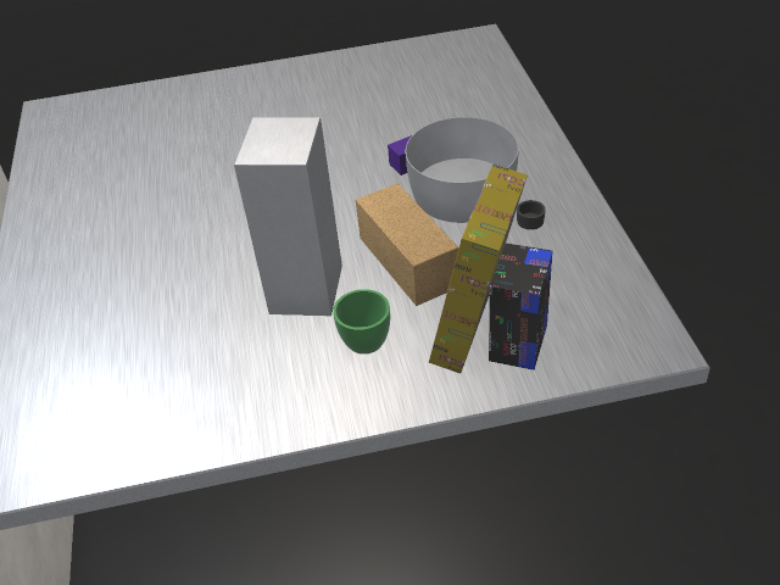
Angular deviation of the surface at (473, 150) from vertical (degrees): 10 degrees
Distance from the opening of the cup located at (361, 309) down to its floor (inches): 2.0 inches
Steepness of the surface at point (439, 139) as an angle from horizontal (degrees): 86 degrees
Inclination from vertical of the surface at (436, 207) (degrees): 10 degrees
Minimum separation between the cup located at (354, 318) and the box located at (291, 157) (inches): 1.1 inches
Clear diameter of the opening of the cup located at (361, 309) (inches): 2.4 inches
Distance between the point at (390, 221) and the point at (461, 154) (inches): 9.6 inches
